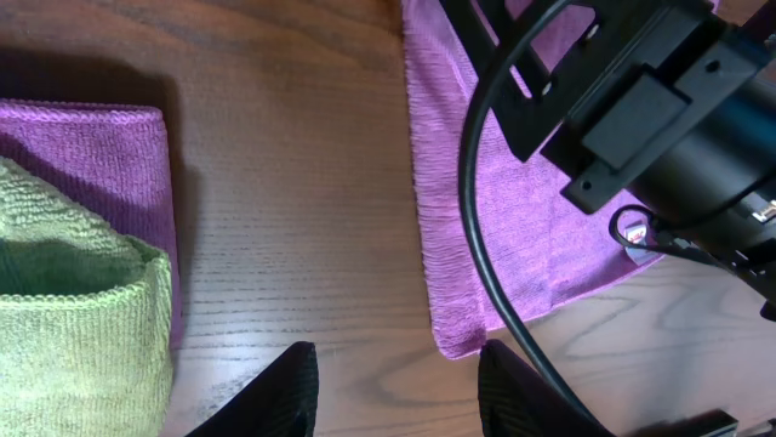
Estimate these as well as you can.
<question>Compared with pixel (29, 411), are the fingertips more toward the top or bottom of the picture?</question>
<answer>Top.</answer>
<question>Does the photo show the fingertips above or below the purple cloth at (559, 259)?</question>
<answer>Below.</answer>
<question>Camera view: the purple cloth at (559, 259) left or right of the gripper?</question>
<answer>Right.</answer>
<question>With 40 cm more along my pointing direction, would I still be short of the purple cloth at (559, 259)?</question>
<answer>No.</answer>
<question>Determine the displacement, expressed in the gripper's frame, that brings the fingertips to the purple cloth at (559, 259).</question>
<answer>Right by 13.9 cm / down by 9.9 cm / forward by 20.6 cm.</answer>
